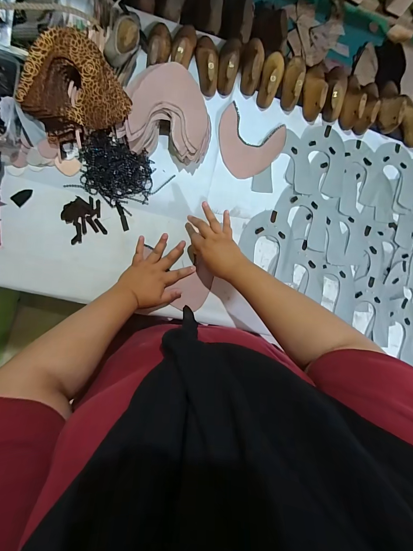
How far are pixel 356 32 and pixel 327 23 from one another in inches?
4.66

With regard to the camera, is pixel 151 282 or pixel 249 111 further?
pixel 249 111

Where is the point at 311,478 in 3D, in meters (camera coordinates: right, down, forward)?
(0.068, 0.131, 0.178)

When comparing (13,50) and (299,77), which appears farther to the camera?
(299,77)

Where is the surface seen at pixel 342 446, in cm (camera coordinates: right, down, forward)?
(9.4, 11.9, 19.1)

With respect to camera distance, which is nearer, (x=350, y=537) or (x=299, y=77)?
(x=350, y=537)

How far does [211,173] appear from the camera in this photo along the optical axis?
1.957ft

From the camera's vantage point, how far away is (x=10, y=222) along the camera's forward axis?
508 millimetres

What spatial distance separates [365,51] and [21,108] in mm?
1025

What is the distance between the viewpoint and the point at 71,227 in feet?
1.739

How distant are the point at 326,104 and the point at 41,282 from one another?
771 millimetres

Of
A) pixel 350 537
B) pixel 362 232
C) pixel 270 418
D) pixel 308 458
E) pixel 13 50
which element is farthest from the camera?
pixel 362 232

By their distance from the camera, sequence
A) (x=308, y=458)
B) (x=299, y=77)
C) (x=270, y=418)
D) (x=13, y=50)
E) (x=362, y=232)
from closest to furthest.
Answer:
(x=308, y=458) < (x=270, y=418) < (x=13, y=50) < (x=299, y=77) < (x=362, y=232)

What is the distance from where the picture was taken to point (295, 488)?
0.176 meters

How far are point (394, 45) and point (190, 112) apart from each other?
0.882 m

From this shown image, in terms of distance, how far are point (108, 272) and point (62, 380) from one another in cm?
25.8

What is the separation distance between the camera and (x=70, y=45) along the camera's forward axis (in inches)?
17.79

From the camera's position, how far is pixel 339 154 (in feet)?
2.138

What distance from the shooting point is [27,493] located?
19.6 cm

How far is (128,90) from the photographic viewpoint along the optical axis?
506 mm

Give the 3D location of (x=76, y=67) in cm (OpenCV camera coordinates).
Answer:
(-25.2, -40.2, 46.0)

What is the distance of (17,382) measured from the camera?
287 millimetres

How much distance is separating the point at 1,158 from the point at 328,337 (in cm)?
70.4
